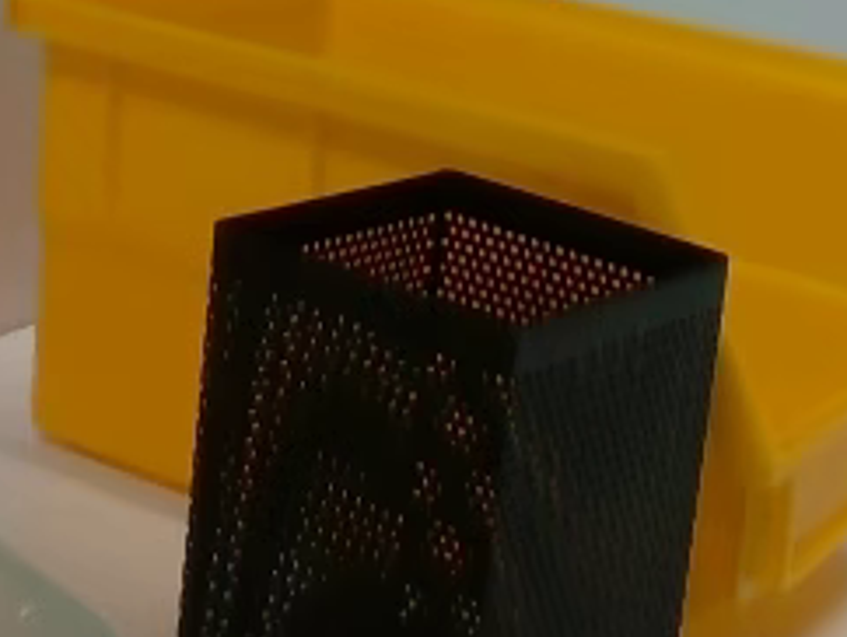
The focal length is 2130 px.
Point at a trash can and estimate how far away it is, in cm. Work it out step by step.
Pixel: (512, 215)
Endpoints: (190, 500), (688, 555)
Size in pixels = sqrt((688 - 190)^2 + (555 - 500)^2) = 501 px
Physical size ≈ 9.6 cm
Distance from the camera = focal length * physical size / size in pixels = 2130 * 9.6 / 501 = 40.8 cm
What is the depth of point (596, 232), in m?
0.425
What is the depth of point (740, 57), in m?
0.564
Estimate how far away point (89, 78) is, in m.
0.512
